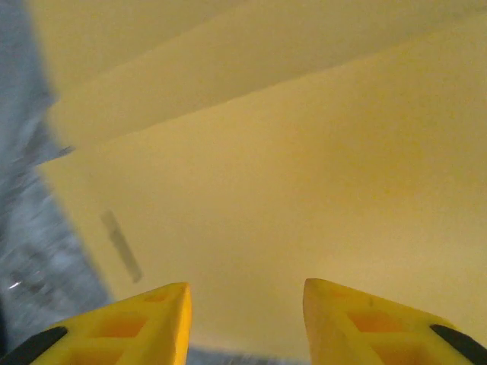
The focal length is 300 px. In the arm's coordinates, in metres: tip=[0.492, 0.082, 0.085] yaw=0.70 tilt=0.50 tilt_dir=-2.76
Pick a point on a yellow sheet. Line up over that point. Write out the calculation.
Yellow sheet: at (266, 175)
Where the gripper would land: (304, 221)
Gap right in the image ≈ -0.019 m
Gap up in the image ≈ 0.023 m
Image right, in the arm's axes = (cos(yaw), sin(yaw)) = (cos(0.70), sin(0.70)) = (0.765, 0.644)
Image up, in the arm's axes = (-sin(yaw), cos(yaw)) = (-0.644, 0.765)
Move = gap right × image right + gap up × image up = -0.019 × (0.765, 0.644) + 0.023 × (-0.644, 0.765) = (-0.029, 0.005) m
New position = tip + move = (0.492, 0.082) + (-0.029, 0.005) = (0.463, 0.087) m
Distance to move = √((-0.029)² + 0.005²) = 0.029 m
Lined up before the move (within 0.02 m)? 0.029 ≥ 0.02, so no
